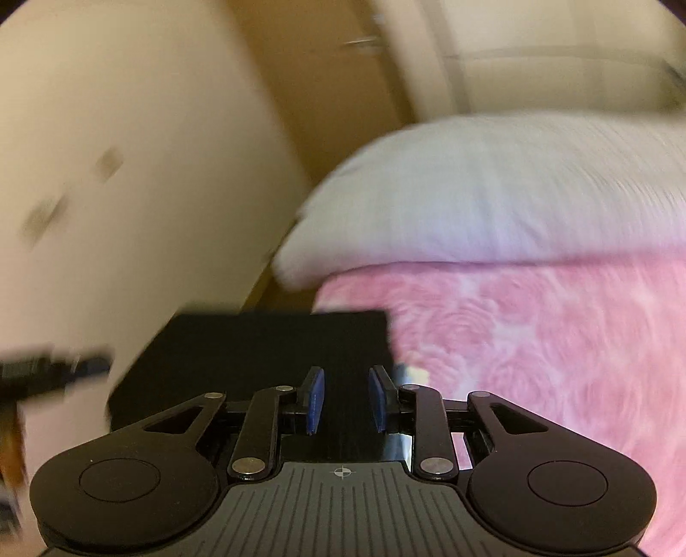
Depth-wise, of the surface at (395, 149) and the surface at (274, 104), the nearer is the surface at (395, 149).
Straight-line distance, the surface at (182, 533) to the surface at (274, 104): 219.1 cm.
The surface at (323, 302) has a depth from the camera of 68.1 cm.
From the viewpoint of this photo, the surface at (423, 191) is 61.2 cm away.
